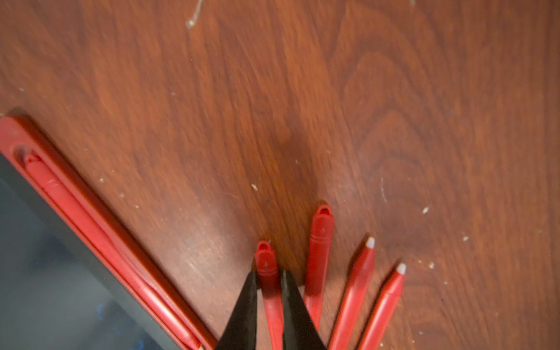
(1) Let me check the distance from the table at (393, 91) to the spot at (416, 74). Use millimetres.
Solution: 9 mm.
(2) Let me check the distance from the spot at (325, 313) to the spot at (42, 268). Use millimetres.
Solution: 139 mm.
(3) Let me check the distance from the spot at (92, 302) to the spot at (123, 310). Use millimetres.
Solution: 15 mm.
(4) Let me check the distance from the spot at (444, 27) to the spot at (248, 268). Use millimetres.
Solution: 114 mm.
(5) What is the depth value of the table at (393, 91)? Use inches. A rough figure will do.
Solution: 3 in.
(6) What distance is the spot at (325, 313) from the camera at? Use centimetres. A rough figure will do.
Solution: 10 cm.
